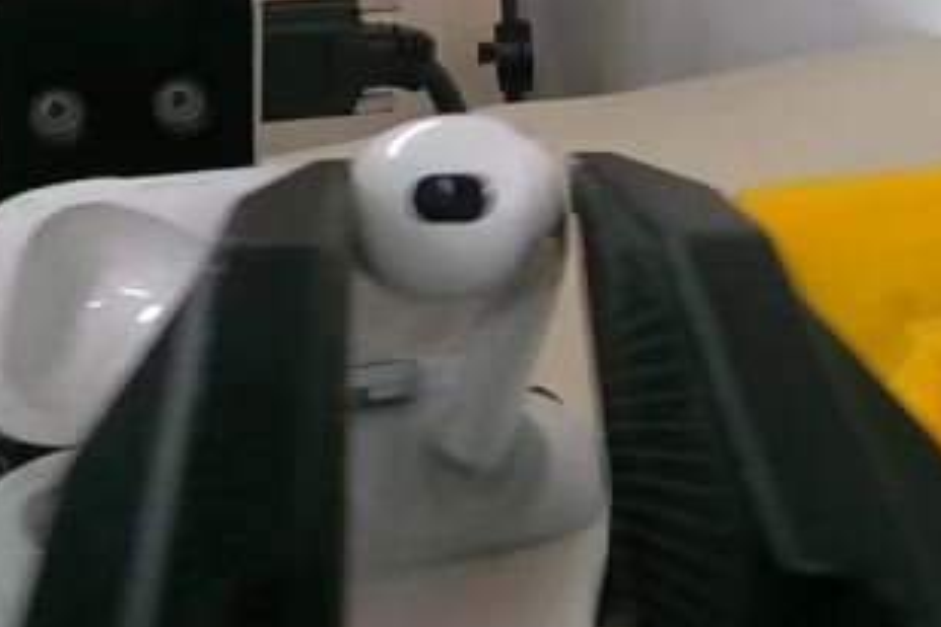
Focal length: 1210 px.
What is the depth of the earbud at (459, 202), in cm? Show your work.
True size ≈ 1.5 cm
Edges: (459, 117), (459, 296)
Size in the image = 296 - 117 = 179 px
Depth = focal length * true size / size in the image = 1210 * 1.5 / 179 = 10.1 cm
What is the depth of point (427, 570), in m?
0.099
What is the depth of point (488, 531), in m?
0.101
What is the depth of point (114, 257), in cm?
12.6
